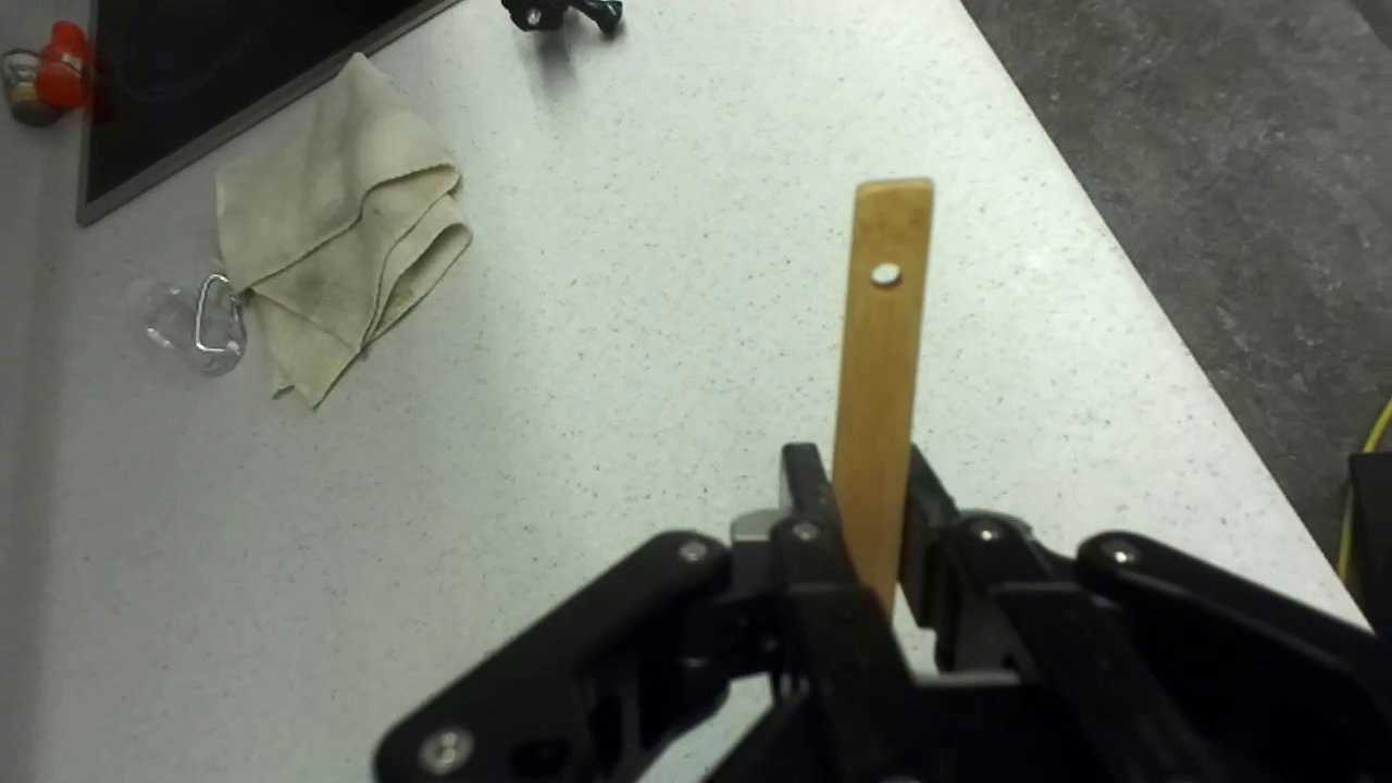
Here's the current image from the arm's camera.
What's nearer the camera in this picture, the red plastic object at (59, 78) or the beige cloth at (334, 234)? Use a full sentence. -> Comparing the red plastic object at (59, 78) with the beige cloth at (334, 234), the nearer to the camera is the beige cloth.
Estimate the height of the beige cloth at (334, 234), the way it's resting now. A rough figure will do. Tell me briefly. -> The beige cloth at (334, 234) rises 1 inch from the countertop.
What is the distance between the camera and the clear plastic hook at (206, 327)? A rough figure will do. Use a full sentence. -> The camera is separated from the clear plastic hook at (206, 327) by 19 inches.
